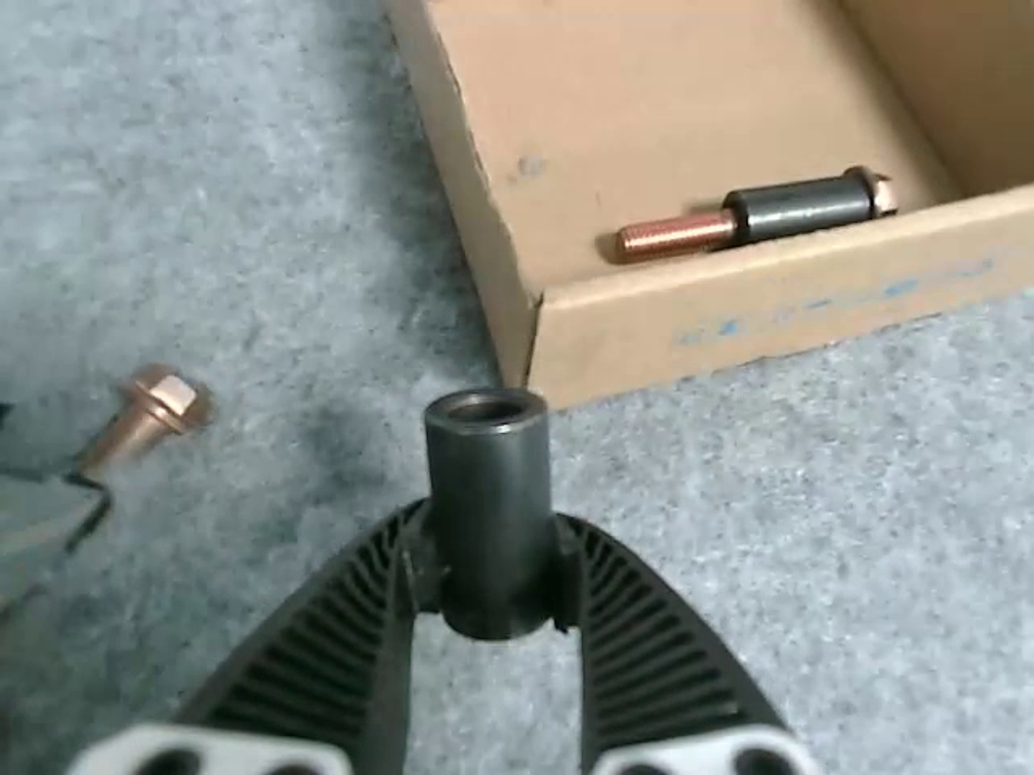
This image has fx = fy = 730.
how wide would u say the sleeve is
Measure in centimeters.
1.9 centimetres
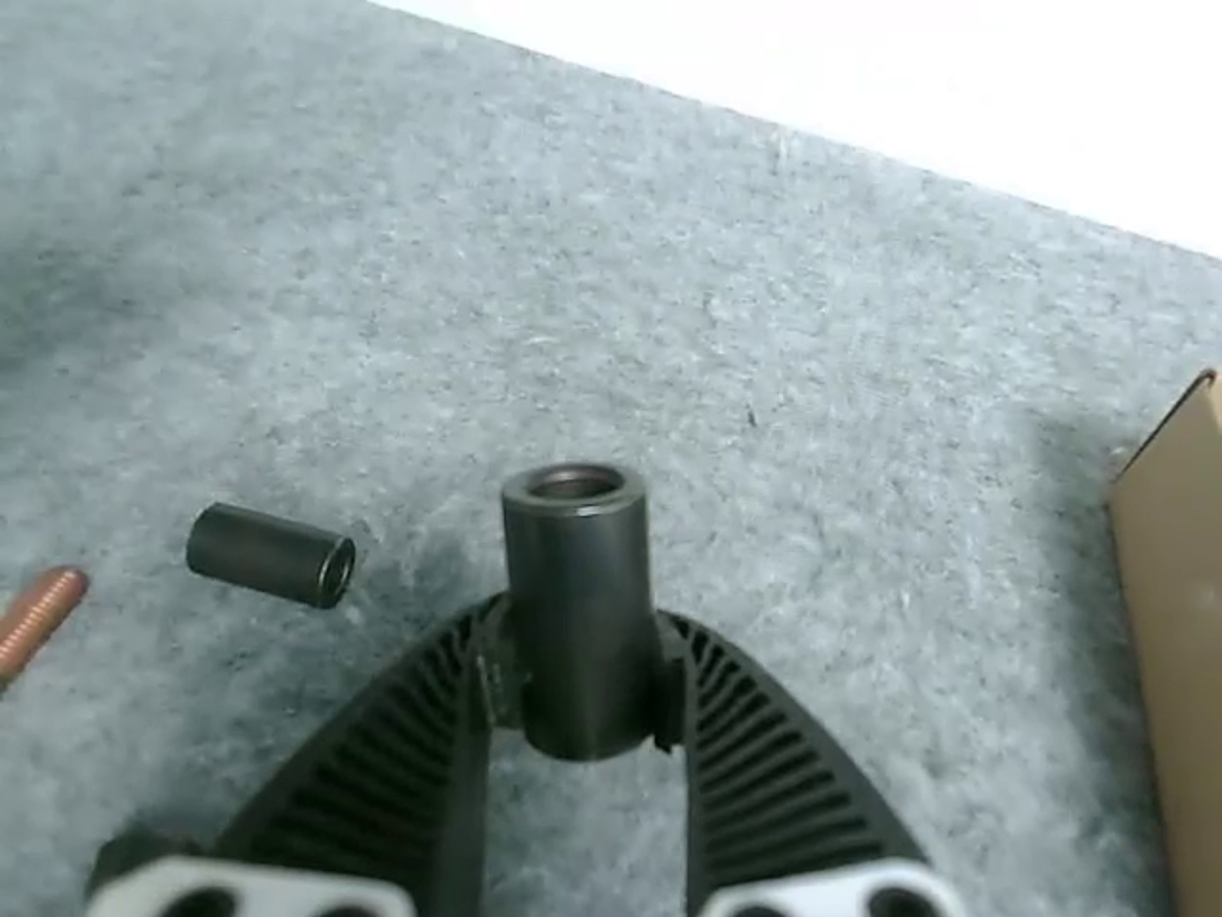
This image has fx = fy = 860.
how wide would u say the loose sleeve at [272, 553] is
[A] 3.5 centimetres
[B] 1.7 centimetres
B
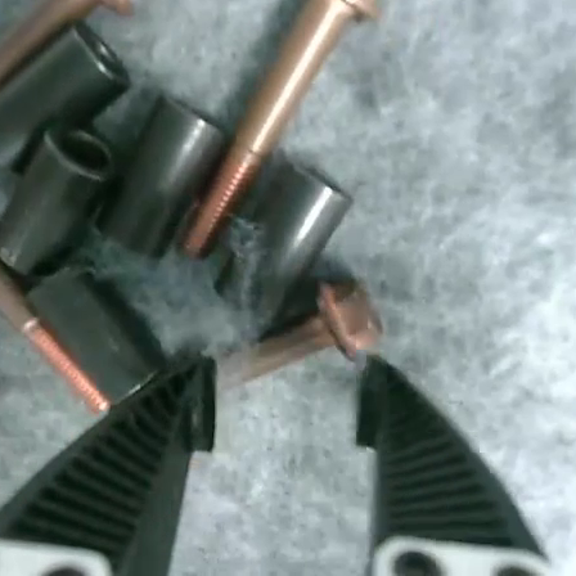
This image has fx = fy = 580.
how wide would u say the sleeves is
Measure in centimeters.
1.6 centimetres
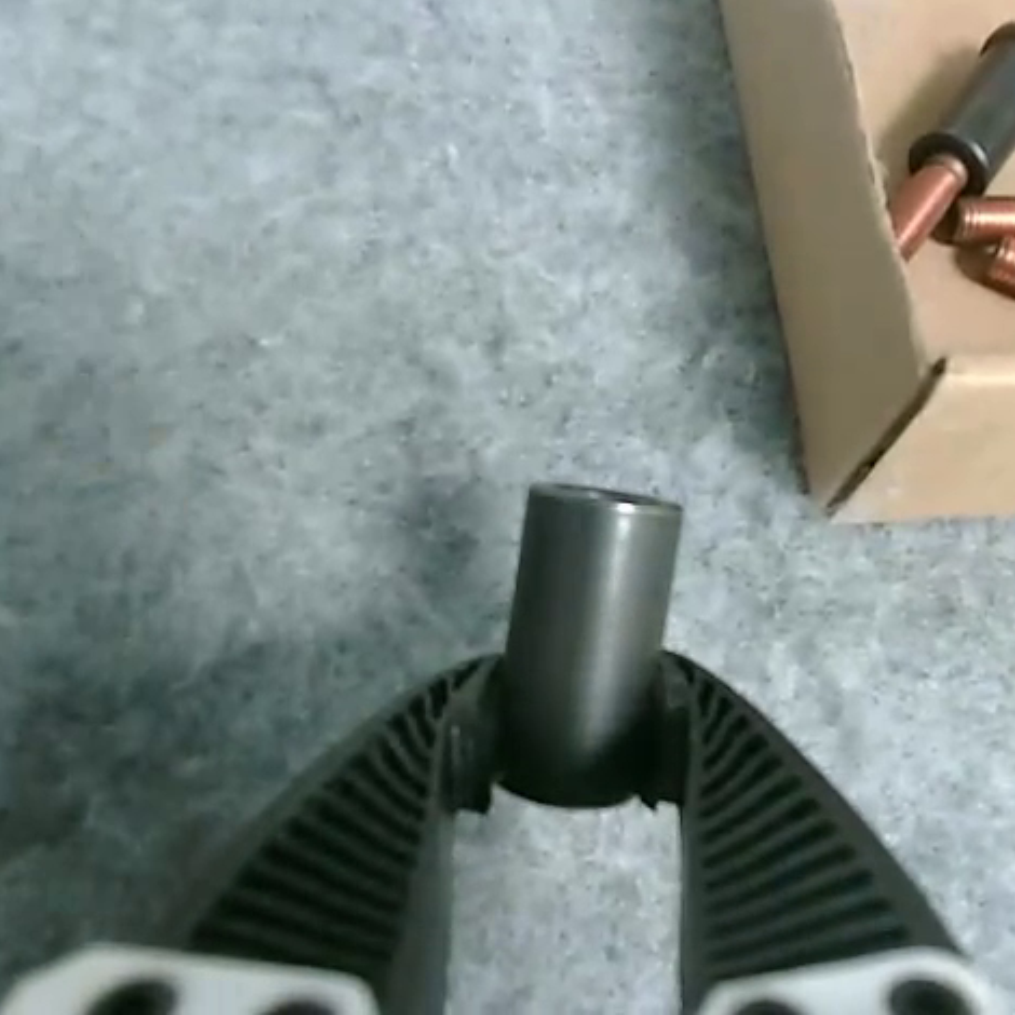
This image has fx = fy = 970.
how wide would u say the bare sleeve is
Measure in centimeters.
1.8 centimetres
